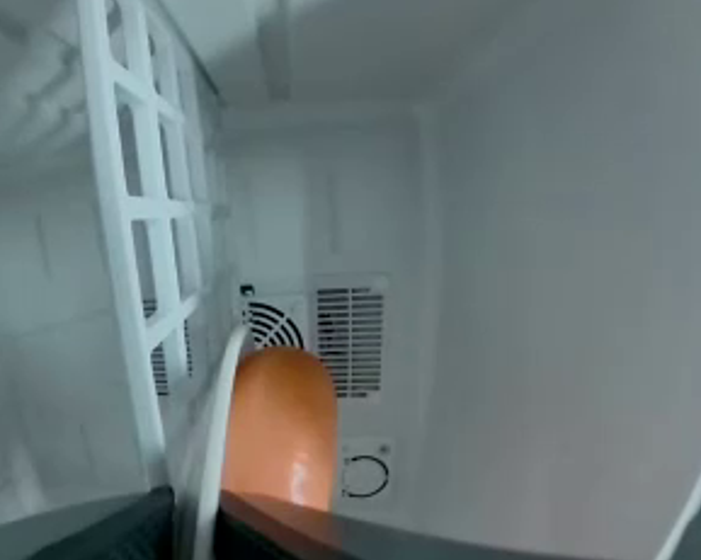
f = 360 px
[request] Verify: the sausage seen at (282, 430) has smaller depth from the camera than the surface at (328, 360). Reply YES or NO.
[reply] YES
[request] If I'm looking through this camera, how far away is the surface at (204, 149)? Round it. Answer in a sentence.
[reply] From the viewpoint of this photo, the surface at (204, 149) is 17 centimeters away.
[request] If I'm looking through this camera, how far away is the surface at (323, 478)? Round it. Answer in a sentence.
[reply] The estimated depth of the surface at (323, 478) from the camera is 13 centimeters.
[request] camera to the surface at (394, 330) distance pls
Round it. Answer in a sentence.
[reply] The distance between the lens and the surface at (394, 330) is 30 centimeters.
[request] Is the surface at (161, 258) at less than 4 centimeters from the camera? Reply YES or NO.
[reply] NO
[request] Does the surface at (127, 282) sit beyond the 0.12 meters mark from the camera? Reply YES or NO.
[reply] NO
